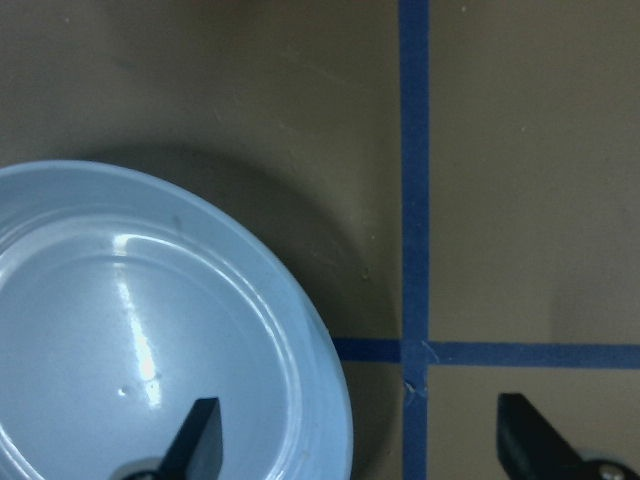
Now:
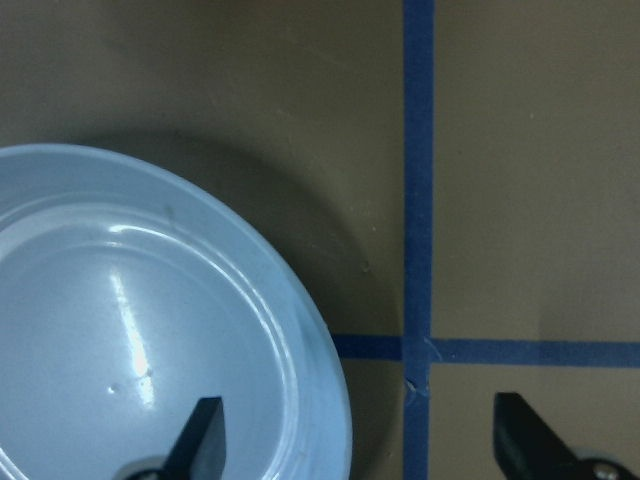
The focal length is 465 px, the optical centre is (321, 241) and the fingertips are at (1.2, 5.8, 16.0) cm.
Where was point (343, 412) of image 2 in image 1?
[344, 413]
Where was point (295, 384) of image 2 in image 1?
[298, 386]
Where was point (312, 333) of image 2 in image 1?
[314, 337]
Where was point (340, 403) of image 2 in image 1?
[341, 404]
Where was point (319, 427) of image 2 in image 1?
[322, 427]
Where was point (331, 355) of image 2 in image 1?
[332, 358]
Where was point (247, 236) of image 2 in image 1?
[251, 245]
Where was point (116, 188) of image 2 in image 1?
[126, 202]
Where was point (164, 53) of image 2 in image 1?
[171, 72]
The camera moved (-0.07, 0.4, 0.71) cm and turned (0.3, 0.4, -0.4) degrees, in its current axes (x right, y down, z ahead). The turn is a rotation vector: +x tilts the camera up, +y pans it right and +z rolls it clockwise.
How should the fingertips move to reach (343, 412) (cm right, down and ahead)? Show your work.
Match in image 1: (344, 413)
Lens distortion: small
Without the rotation = (344, 413) rotated by (-0.3, -0.4, 0.4) degrees = (340, 416)
Parallax in y = 416 - 412 = 4 px, too small to triangulate
Estimated depth ≈ 16.3 cm
Right of the camera = (x - centre x) · depth / focal length = (343 - 321) · 16.3 / 465 = 0.8 cm
Down from the camera = (y - centre y) · depth / focal length = (412 - 241) · 16.3 / 465 = 6.0 cm
Offset = (right, down, depth) - fingertips = (0.8, 6.0, 16.3) - (1.2, 5.8, 16.0) = (-0.4, 0.2, 0.3) cm
Is that point where the fingertips would close? yes
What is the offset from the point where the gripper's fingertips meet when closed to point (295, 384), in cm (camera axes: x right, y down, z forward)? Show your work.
Match in image 1: (298, 386)
Lens distortion: small
Without the rotation = (298, 386) rotated by (-0.3, -0.4, 0.4) degrees = (294, 389)
Parallax in y = 389 - 384 = 5 px, too small to triangulate
Estimated depth ≈ 17.4 cm
Right of the camera = (x - centre x) · depth / focal length = (295 - 321) · 17.4 / 465 = -1.0 cm
Down from the camera = (y - centre y) · depth / focal length = (384 - 241) · 17.4 / 465 = 5.4 cm
Offset = (right, down, depth) - fingertips = (-1.0, 5.4, 17.4) - (1.2, 5.8, 16.0) = (-2.2, -0.4, 1.4) cm
Is that point where the fingertips would close? maybe
